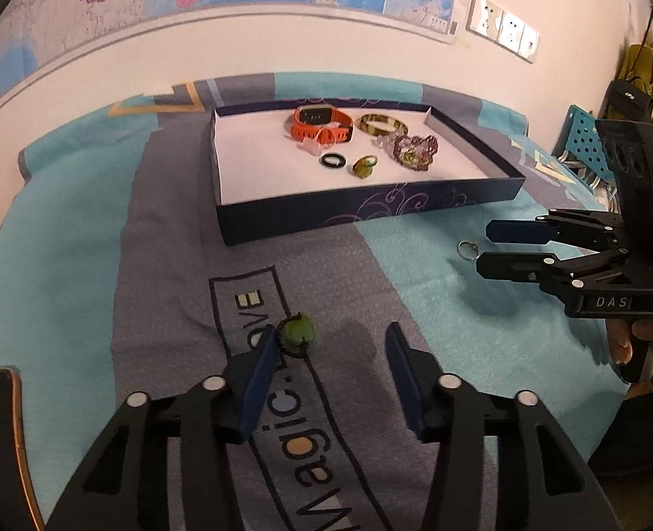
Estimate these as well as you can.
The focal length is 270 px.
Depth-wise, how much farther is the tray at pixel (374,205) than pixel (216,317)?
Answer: The front-to-back separation from pixel (216,317) back to the tray at pixel (374,205) is 5.0 centimetres.
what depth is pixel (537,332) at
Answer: The range from the camera to pixel (537,332) is 14.6 centimetres.
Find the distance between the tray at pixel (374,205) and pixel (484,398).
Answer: The direct distance between the tray at pixel (374,205) and pixel (484,398) works out to 14.4 centimetres.
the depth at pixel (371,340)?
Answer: Pixel (371,340) is at a depth of 13.7 centimetres.
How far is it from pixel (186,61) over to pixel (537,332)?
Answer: A straight line from pixel (186,61) to pixel (537,332) would be 47.8 centimetres long.
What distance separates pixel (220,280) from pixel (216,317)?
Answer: The real-world distance between pixel (220,280) and pixel (216,317) is approximately 2.4 centimetres.
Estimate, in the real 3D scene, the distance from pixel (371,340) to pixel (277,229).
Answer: The vector from pixel (371,340) to pixel (277,229) has a length of 8.8 centimetres.
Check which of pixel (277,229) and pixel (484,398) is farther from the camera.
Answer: Given pixel (277,229) and pixel (484,398), the farther one from the lens is pixel (277,229).
